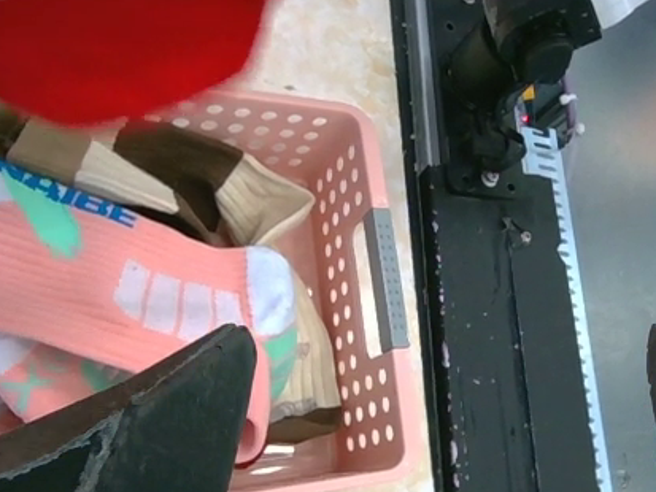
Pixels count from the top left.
Which sits in front relative to the camera, the surface at (504, 221) or the surface at (405, 418)?
1) the surface at (504, 221) 2) the surface at (405, 418)
2
Which sits in front relative to the camera, the surface at (405, 59) or the surface at (199, 172)?
1) the surface at (199, 172) 2) the surface at (405, 59)
1
Which sits in front relative to the camera, the surface at (286, 403) or the surface at (569, 426)?
1) the surface at (569, 426) 2) the surface at (286, 403)
2
Depth estimate for the surface at (613, 397), please.
1) 49.3cm 2) 74.7cm 3) 21.5cm 4) 32.6cm
1
Estimate the true distance between the surface at (199, 172) and the surface at (286, 403).
1) 21.8cm 2) 34.2cm 3) 13.9cm 4) 53.7cm
3
dist the surface at (569, 426) to the surface at (613, 397)?
1) 5.3cm 2) 3.5cm
1
